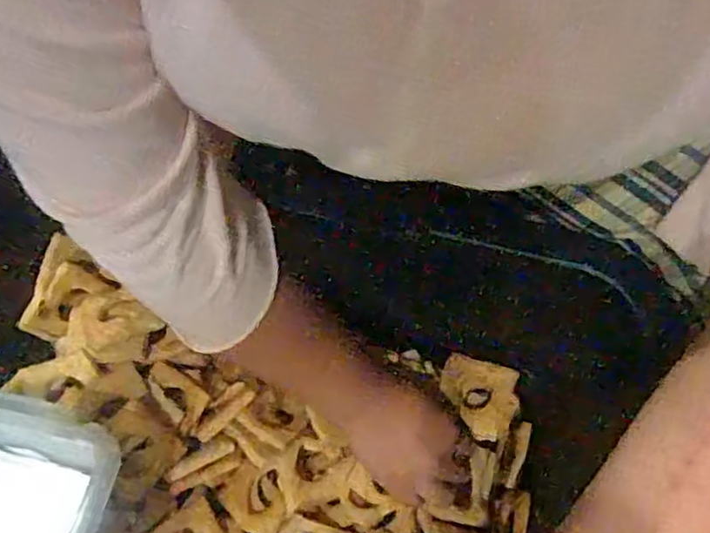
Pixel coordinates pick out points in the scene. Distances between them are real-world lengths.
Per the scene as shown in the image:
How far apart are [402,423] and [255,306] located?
223mm

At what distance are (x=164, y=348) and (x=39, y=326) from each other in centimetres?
9.3

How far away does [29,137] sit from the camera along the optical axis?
25.9 cm

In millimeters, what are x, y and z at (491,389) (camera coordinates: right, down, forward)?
(112, 100, 536)

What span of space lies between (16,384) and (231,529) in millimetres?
198

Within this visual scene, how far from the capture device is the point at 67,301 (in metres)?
0.539

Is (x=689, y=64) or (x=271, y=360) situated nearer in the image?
(x=689, y=64)

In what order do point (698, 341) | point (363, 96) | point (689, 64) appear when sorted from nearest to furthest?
point (689, 64), point (363, 96), point (698, 341)

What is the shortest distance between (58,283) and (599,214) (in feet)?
1.327

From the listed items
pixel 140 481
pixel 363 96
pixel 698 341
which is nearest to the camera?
pixel 363 96

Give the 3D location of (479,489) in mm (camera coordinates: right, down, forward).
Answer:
(100, 177, 525)

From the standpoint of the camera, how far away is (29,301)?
0.526 metres

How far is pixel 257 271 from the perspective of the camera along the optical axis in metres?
0.366

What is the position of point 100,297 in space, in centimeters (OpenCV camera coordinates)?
(-20.6, 2.5, 55.1)

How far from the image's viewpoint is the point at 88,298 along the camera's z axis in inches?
21.52

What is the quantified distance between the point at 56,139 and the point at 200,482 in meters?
0.342

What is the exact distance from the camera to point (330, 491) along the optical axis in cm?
53.2

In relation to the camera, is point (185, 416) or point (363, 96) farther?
point (185, 416)

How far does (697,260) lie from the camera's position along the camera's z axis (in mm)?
326

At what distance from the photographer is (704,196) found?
0.328m

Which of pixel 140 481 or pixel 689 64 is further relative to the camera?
pixel 140 481

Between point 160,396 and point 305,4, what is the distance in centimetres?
39.1

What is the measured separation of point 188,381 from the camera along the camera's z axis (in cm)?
53.3
